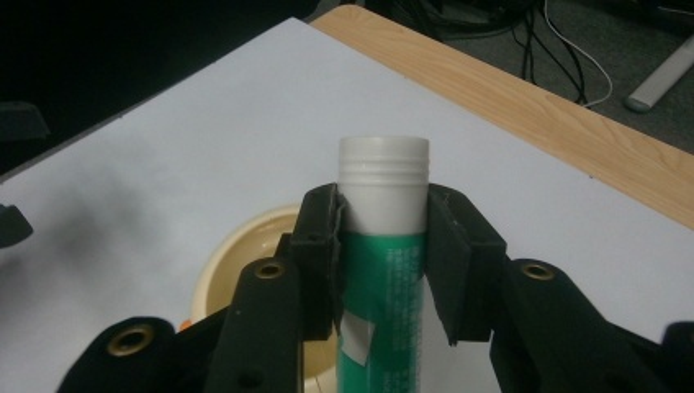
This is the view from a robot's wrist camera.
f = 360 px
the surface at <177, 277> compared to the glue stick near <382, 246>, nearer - the glue stick near <382, 246>
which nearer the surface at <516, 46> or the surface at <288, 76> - the surface at <288, 76>
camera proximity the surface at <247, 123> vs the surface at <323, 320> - the surface at <323, 320>
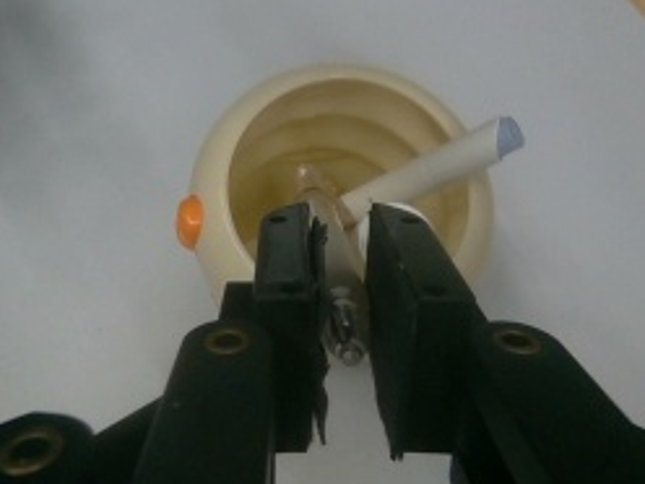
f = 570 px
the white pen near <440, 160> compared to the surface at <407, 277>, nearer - the surface at <407, 277>
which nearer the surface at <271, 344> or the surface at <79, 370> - the surface at <271, 344>
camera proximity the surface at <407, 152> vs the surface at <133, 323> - the surface at <407, 152>
